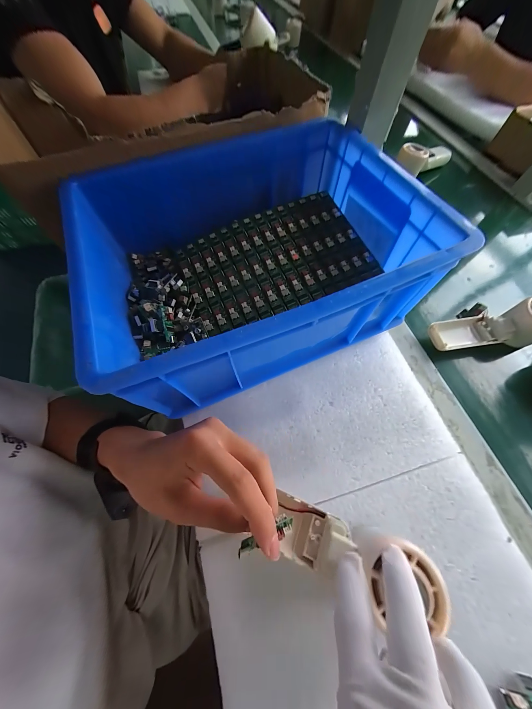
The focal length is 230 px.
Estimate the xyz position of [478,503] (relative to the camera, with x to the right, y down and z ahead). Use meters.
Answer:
(0.204, 0.143, 0.220)

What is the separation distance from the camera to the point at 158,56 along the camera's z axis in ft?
2.496

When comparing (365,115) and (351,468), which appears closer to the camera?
(351,468)

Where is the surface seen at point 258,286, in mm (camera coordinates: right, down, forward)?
(-9, -79, 268)

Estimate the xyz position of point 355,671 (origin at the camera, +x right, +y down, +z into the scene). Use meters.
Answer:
(0.043, 0.152, 0.110)

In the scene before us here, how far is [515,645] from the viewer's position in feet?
0.592

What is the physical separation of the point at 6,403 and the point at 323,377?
33.7 centimetres

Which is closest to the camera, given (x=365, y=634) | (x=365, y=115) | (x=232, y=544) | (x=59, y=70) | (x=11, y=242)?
(x=365, y=634)

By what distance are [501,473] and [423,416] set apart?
0.379 ft

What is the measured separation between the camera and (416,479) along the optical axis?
0.746ft

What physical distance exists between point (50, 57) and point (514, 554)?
3.439 feet

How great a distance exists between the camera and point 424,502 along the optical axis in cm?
21.9

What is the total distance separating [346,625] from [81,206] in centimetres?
40.6

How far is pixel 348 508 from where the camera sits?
0.715 feet

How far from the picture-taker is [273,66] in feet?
1.114

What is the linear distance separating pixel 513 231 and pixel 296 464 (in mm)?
765

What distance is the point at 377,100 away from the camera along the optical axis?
0.842ft

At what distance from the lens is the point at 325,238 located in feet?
0.921

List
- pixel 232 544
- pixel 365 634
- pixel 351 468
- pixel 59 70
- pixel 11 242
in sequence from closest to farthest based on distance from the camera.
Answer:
pixel 365 634, pixel 232 544, pixel 351 468, pixel 59 70, pixel 11 242

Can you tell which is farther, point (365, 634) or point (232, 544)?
point (232, 544)

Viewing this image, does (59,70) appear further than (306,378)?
Yes

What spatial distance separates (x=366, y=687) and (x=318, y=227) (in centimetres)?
36.1

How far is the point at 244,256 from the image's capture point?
280mm
